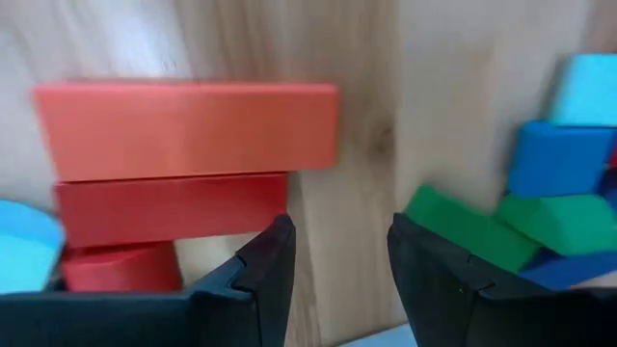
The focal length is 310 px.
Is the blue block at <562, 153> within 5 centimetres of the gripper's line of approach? No.
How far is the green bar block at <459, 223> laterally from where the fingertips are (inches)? Right by 2.3 inches.
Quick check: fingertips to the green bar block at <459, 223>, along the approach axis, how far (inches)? Approx. 1.3 inches.
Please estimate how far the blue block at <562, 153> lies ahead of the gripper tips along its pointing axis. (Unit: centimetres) Approx. 3.1 centimetres.
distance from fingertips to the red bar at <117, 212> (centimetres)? Approx. 7.5 centimetres.
